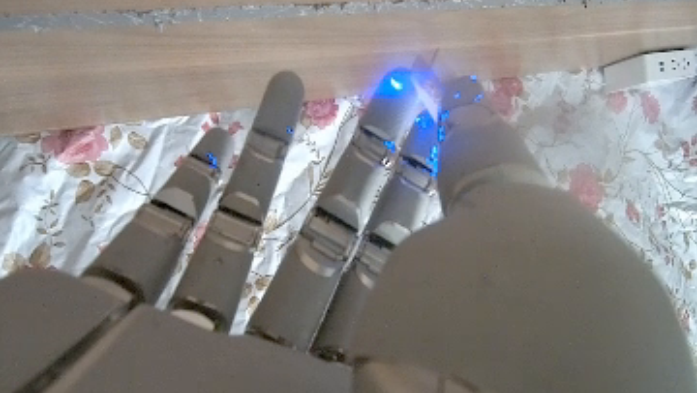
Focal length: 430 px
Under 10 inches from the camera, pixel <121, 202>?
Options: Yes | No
No
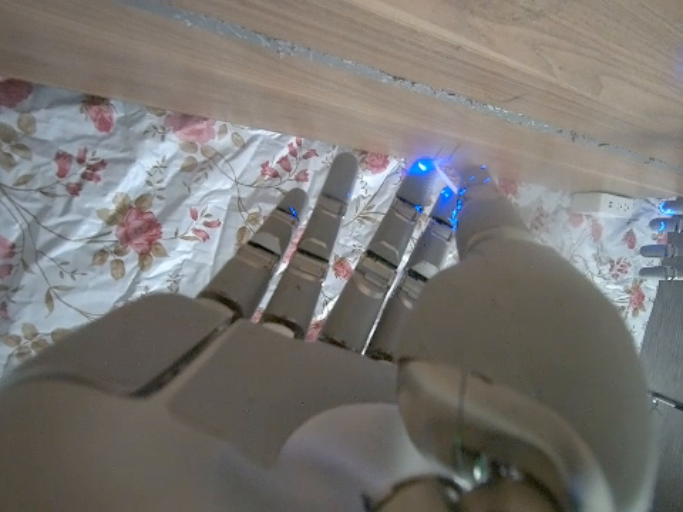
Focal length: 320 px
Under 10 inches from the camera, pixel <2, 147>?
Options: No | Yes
No
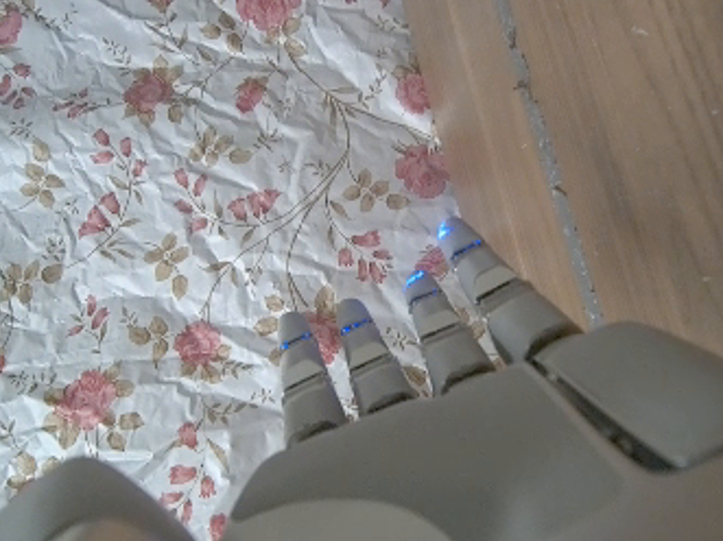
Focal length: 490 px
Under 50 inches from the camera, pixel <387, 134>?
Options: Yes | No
Yes
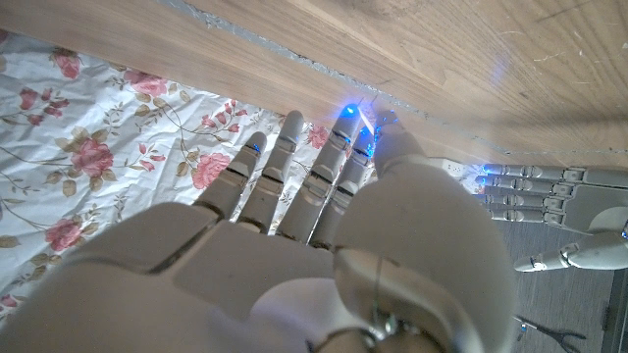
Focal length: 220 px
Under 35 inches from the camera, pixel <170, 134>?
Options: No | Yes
Yes
